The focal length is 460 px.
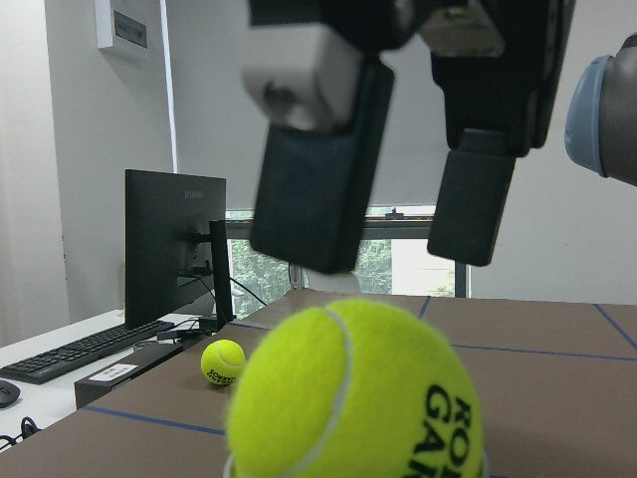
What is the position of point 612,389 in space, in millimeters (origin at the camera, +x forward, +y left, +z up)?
(663, -424, -215)

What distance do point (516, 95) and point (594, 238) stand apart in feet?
7.566

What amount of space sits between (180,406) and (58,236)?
5.770 feet

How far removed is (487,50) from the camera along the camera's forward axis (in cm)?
13.2

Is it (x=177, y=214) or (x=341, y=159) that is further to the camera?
(x=177, y=214)

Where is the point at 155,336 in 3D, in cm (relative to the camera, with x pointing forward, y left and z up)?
(128.0, 45.1, -26.3)

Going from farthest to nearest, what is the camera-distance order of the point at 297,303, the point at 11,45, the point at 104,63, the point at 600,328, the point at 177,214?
the point at 104,63 > the point at 11,45 > the point at 297,303 > the point at 177,214 > the point at 600,328

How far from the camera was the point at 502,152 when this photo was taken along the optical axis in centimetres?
16.9

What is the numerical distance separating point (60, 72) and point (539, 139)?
7.847 feet

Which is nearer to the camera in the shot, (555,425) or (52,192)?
(555,425)

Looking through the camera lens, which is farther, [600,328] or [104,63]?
[104,63]

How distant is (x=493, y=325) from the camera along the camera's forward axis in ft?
3.246

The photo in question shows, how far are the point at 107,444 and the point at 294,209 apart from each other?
575mm

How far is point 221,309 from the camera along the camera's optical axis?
1156 mm

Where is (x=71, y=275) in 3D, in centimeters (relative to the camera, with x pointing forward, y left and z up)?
(211.8, 113.5, -15.8)

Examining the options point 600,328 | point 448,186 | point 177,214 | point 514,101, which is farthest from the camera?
point 177,214

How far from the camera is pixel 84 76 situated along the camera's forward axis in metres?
2.202

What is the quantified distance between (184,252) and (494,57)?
1.051m

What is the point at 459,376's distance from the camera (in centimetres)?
10.1

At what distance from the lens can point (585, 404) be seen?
62.1 cm

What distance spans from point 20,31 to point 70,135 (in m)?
0.489

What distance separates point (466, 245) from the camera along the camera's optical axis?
7.23 inches

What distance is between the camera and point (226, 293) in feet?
3.824
